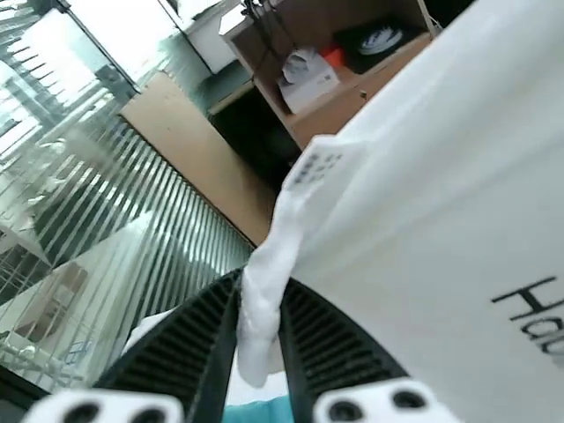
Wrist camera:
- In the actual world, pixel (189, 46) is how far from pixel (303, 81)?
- 1.08 m.
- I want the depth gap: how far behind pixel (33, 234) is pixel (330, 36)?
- 0.85 m.
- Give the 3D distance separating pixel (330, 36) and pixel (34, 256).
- 1.57 m.
